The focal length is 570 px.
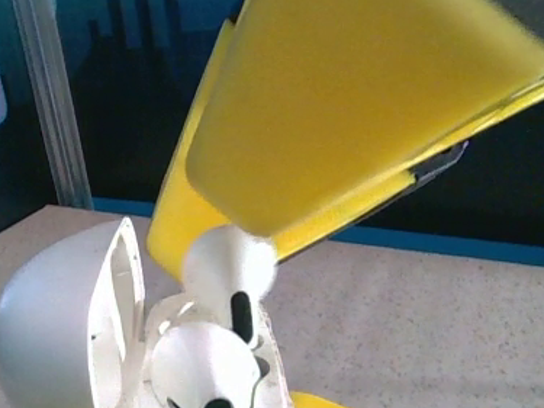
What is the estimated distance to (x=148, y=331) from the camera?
81 millimetres

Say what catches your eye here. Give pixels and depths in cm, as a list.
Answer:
- domed lid (55, 337): 5.8 cm

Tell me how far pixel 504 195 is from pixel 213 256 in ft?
1.969

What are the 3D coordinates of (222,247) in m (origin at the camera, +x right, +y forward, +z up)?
(-0.008, 0.087, -0.007)

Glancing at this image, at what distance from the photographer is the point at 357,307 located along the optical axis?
0.534 meters

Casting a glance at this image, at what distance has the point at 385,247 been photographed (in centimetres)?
63.8

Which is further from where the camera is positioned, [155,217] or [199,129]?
[155,217]

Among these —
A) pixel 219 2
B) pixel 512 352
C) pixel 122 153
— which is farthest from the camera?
pixel 122 153

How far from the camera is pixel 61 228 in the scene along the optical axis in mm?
739

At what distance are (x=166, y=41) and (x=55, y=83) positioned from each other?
0.188m

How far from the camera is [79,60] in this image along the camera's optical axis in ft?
2.526

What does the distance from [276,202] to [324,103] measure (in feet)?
0.044

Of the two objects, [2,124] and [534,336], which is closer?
[534,336]

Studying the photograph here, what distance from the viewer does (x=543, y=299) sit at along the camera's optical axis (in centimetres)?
52.9

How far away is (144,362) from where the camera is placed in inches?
2.77

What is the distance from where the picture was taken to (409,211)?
67.6 cm

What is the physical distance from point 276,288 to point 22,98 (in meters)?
0.467

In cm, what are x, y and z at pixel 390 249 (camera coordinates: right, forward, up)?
(12.8, 63.3, -4.9)
